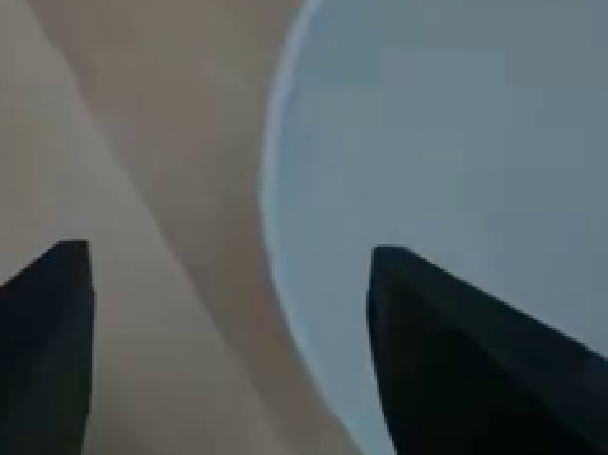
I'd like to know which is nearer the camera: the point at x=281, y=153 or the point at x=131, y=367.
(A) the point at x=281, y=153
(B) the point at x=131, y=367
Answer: (A)
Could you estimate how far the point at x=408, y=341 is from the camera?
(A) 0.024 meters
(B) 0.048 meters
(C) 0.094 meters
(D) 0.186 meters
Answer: (C)
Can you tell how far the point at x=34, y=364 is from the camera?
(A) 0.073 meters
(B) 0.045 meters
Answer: (A)
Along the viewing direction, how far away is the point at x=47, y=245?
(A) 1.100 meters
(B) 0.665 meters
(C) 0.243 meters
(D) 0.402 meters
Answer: (C)
